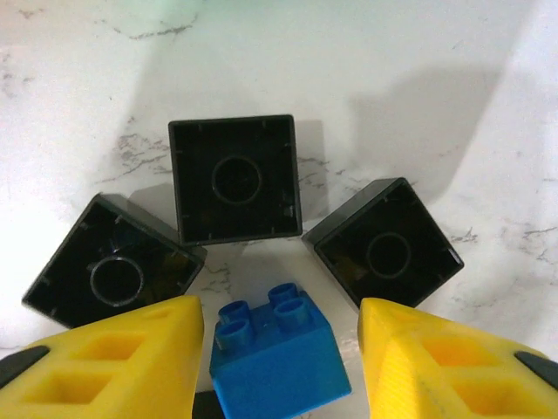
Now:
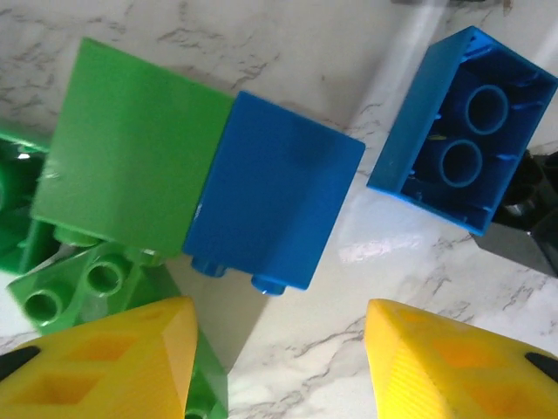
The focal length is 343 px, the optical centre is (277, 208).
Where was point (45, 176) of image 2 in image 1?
out of view
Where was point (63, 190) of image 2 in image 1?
out of view
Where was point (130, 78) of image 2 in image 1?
out of view
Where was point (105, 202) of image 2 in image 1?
out of view
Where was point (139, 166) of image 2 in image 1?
out of view
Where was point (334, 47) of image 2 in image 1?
out of view
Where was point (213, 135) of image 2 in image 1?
out of view
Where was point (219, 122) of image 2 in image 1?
out of view
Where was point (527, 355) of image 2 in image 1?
on the gripper
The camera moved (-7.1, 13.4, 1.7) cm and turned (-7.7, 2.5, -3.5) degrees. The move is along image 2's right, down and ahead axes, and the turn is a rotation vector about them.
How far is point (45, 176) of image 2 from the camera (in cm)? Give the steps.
In image 1: out of view, so can't triangulate
Estimated depth: about 6.9 cm
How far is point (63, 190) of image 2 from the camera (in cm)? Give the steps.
In image 1: out of view, so can't triangulate
Estimated depth: about 7.0 cm
